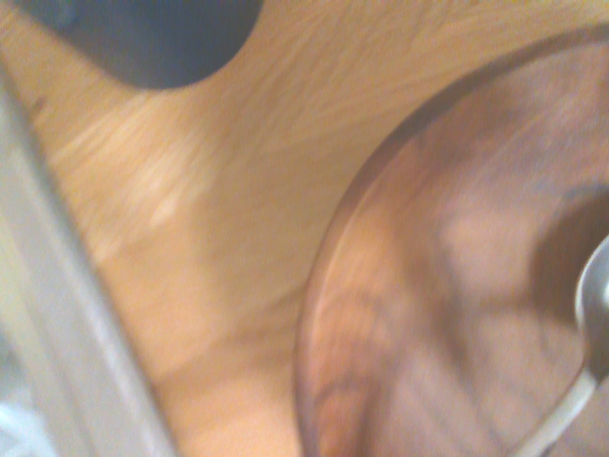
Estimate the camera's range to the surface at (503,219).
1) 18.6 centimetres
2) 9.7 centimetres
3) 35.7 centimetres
1
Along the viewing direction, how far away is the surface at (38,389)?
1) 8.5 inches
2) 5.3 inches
1
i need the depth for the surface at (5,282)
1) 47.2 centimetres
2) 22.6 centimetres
2
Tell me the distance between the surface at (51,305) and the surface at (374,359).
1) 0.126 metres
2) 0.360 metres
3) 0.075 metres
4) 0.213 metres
1
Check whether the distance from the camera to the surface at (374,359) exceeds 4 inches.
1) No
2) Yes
2
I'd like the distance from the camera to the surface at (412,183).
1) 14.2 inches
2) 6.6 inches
2
